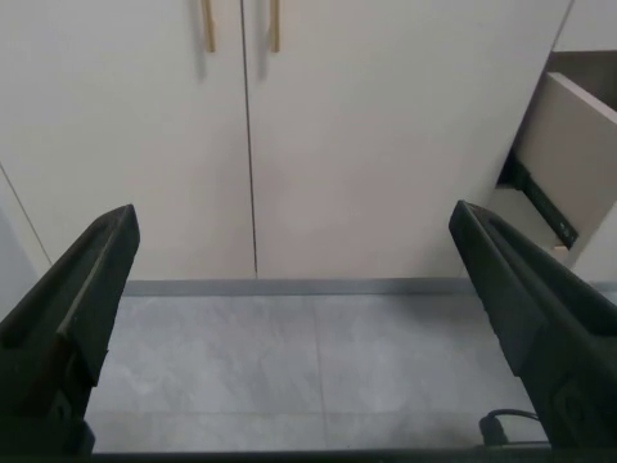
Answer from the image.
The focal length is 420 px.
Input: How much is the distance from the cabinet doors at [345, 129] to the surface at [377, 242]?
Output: 26.6 cm
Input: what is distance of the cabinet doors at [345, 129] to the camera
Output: 65.6 cm
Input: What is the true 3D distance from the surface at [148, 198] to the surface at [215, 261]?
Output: 19.5 cm
